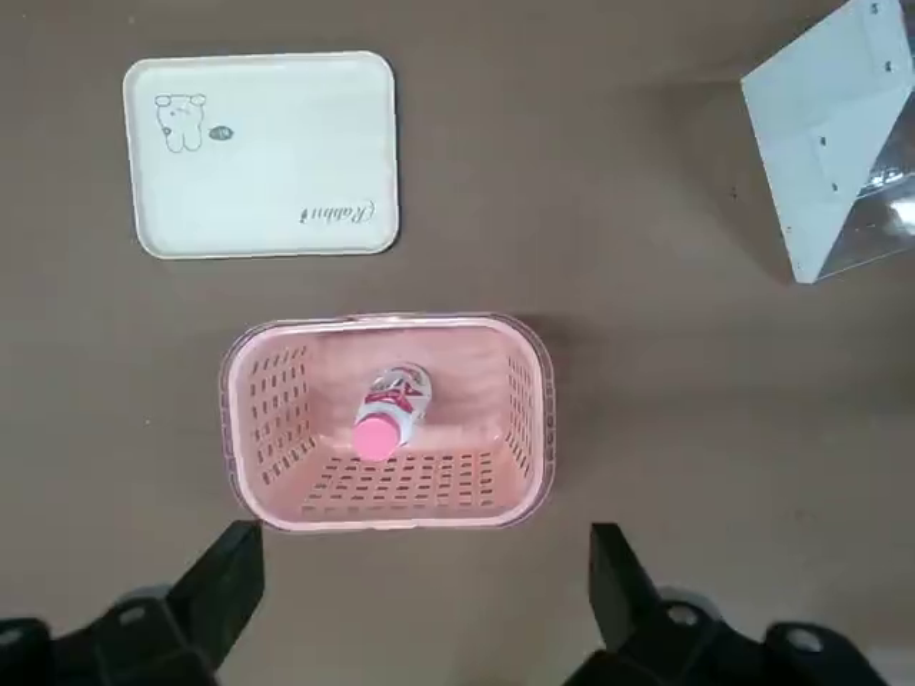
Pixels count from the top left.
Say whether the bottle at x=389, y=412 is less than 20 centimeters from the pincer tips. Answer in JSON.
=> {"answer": false}
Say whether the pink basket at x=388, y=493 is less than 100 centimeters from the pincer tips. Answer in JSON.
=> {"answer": true}
